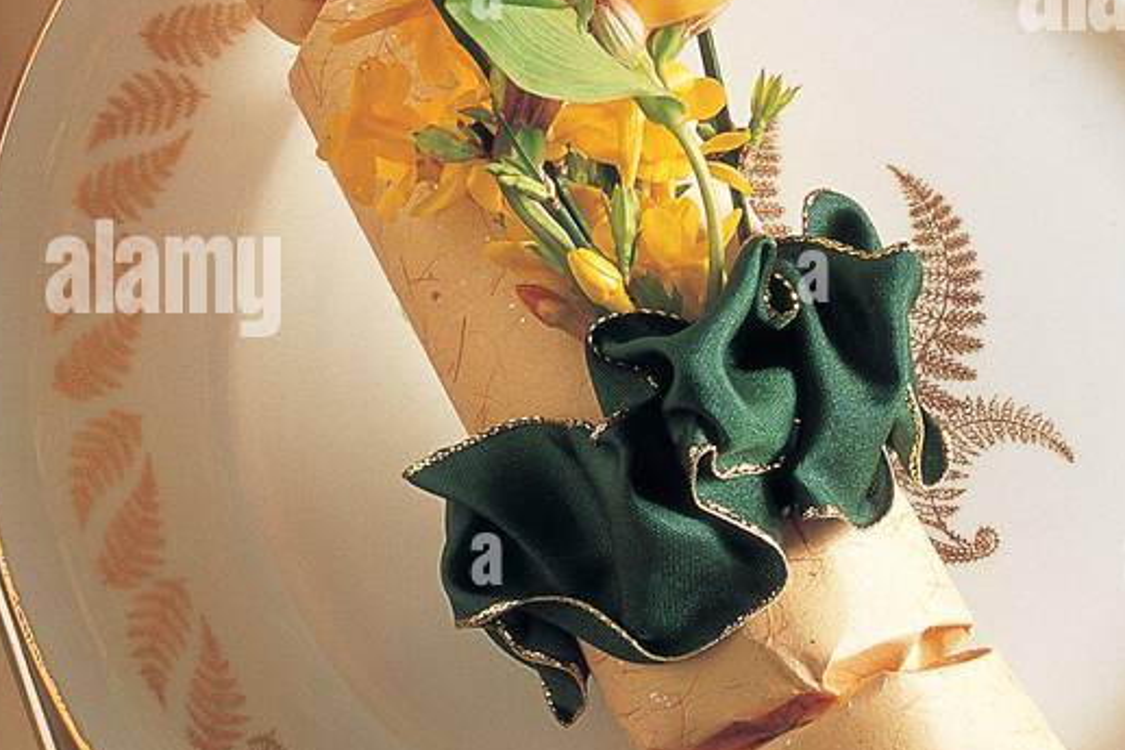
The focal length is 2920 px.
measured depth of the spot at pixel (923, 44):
20 in
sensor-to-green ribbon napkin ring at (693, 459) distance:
16 in
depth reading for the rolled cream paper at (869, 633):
16 in
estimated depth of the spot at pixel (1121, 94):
20 in
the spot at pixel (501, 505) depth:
17 in
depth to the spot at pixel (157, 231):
20 in
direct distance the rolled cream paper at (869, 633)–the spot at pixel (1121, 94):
6 in
